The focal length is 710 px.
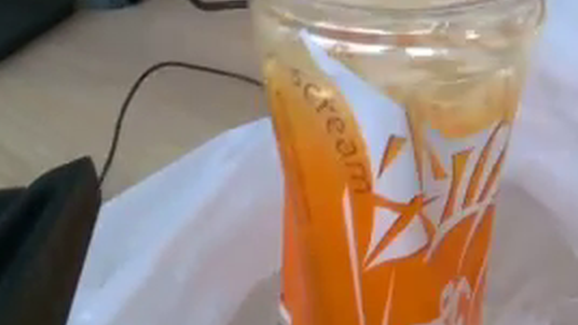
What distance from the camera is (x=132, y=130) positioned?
1.359ft

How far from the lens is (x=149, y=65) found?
484 mm

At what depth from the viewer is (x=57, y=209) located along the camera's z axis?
10.6 centimetres

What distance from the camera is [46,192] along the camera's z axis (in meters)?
0.109

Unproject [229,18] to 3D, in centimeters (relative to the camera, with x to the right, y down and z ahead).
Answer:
(-4.4, -10.8, 54.5)

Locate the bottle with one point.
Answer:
(393,252)

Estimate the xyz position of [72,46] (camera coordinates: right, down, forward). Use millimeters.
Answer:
(-152, -81, 512)

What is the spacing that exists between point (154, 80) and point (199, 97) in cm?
4.0

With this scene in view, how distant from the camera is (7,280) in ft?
0.298

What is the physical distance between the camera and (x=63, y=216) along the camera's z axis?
107mm

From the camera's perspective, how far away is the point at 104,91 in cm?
45.5

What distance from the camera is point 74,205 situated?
0.111 m

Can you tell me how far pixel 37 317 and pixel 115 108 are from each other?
35.3cm
